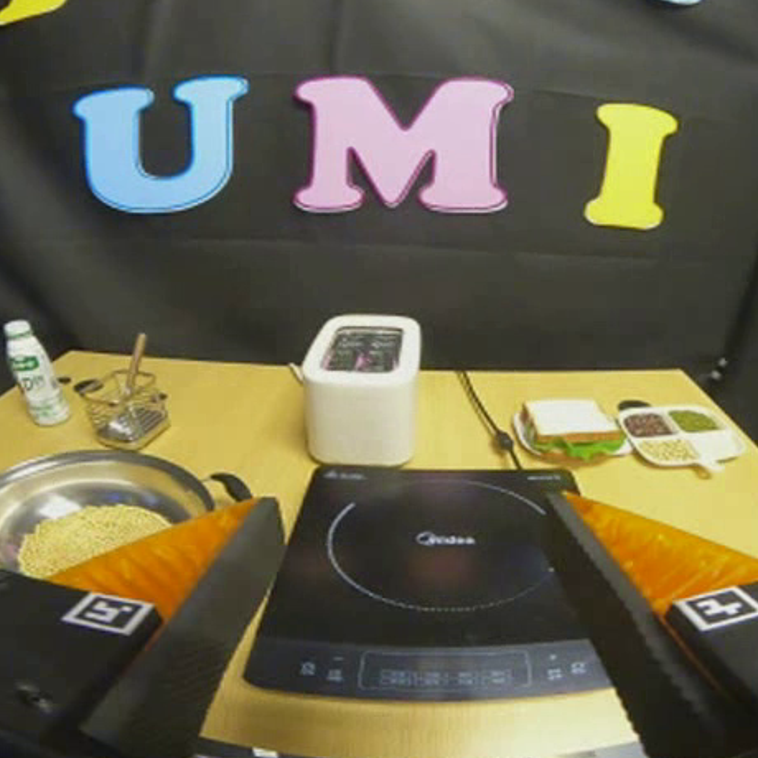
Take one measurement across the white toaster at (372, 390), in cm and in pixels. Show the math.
Physical size ~ 11.7 cm
Opposite edges: (306, 386), (416, 393)
Size in pixels = sqrt((416 - 306)**2 + (393 - 386)**2) = 110 px
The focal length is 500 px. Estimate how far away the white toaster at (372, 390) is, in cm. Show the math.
Distance = focal length * physical size / size in pixels = 500 * 11.7 / 110 = 53.2 cm
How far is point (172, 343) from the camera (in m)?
0.89
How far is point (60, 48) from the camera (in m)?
0.60
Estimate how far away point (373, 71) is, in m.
0.69
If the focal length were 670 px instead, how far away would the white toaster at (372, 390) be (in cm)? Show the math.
Distance = focal length * physical size / size in pixels = 670 * 11.7 / 110 = 71.3 cm
